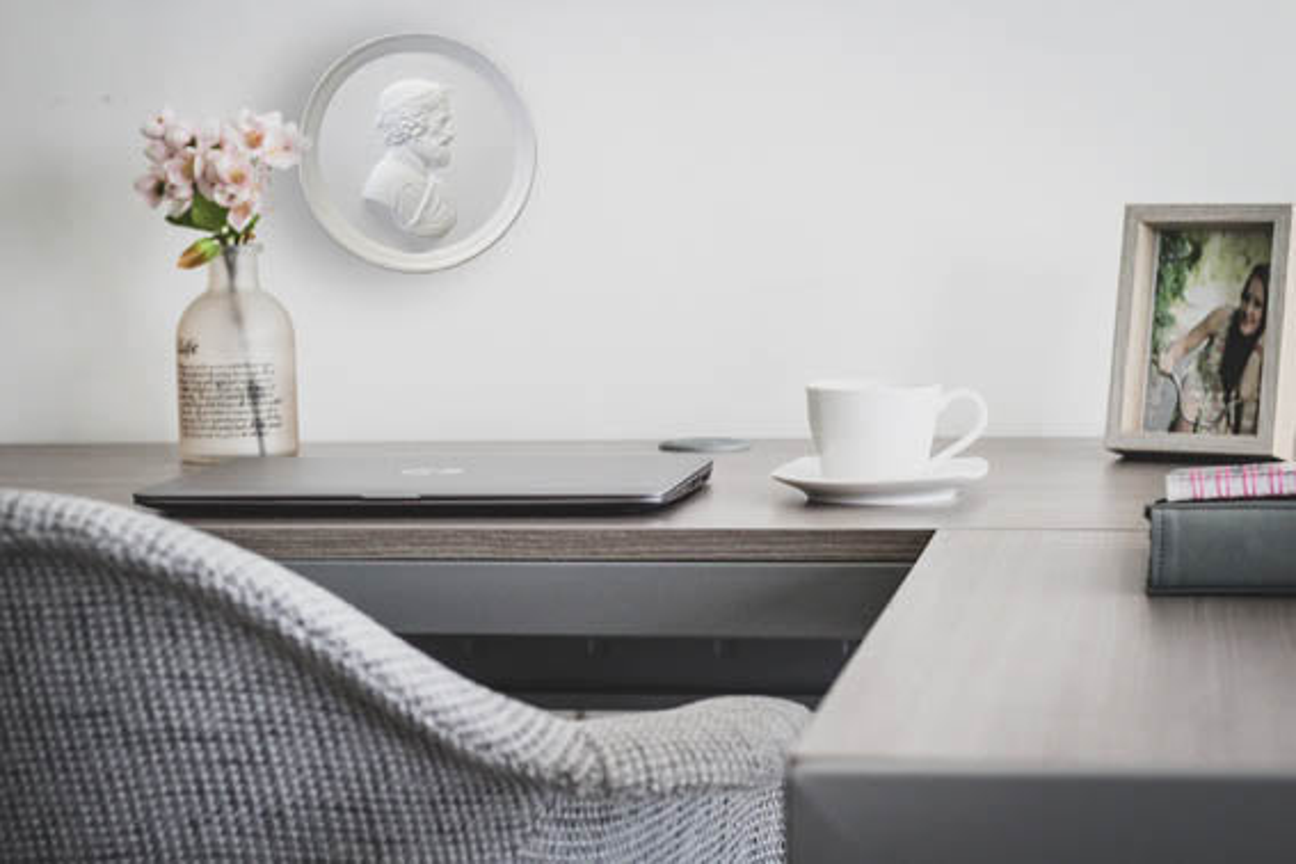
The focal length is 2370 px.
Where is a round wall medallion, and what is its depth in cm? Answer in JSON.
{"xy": [417, 152], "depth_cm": 186.2}
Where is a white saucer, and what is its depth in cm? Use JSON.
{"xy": [883, 488], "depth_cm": 141.4}
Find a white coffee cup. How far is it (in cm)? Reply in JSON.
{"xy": [883, 428], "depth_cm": 143.5}
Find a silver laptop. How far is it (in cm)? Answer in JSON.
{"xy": [433, 483], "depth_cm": 145.8}
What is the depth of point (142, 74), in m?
1.925
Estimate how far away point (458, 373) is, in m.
1.909
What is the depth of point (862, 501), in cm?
143.5
